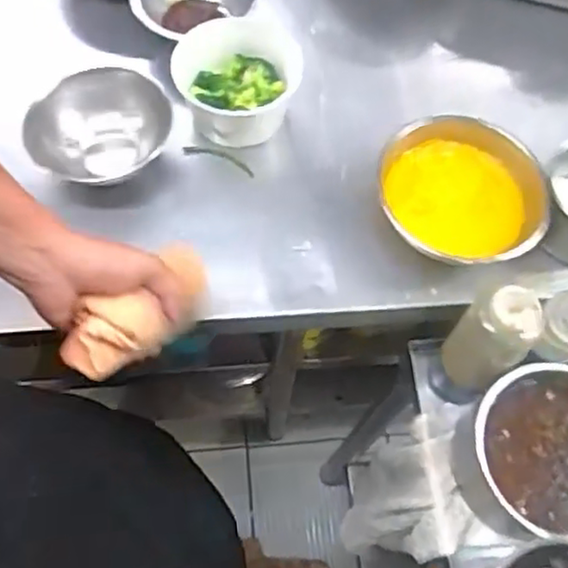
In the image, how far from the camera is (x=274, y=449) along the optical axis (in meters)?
1.508

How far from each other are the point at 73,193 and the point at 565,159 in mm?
541

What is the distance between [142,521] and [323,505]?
73.2 cm

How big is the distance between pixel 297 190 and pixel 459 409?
29.4cm

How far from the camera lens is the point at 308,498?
146.8cm

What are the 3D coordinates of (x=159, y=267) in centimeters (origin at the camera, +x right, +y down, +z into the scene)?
(-10.1, -1.4, 54.7)

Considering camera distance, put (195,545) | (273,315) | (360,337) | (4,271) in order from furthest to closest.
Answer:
(360,337) > (195,545) > (273,315) > (4,271)

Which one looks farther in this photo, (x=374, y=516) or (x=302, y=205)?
(x=374, y=516)

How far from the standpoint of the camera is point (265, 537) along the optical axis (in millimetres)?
1455

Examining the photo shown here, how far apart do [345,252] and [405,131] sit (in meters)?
0.147

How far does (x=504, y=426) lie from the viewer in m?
0.687

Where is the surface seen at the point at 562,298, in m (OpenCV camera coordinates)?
(0.254, 0.012, 0.624)

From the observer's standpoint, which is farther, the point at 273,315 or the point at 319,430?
the point at 319,430

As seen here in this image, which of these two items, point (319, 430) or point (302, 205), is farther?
point (319, 430)

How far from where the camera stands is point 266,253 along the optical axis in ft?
2.382

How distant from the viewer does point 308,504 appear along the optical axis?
4.790ft

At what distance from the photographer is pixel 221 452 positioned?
1.505m

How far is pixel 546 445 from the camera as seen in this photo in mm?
678

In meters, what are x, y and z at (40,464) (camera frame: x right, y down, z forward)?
(-0.277, 0.203, 0.780)

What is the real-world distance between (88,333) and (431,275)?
0.360m

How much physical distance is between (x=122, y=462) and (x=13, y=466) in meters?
0.120

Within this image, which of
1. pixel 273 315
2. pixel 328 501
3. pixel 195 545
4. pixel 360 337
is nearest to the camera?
pixel 273 315

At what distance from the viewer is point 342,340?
3.178ft
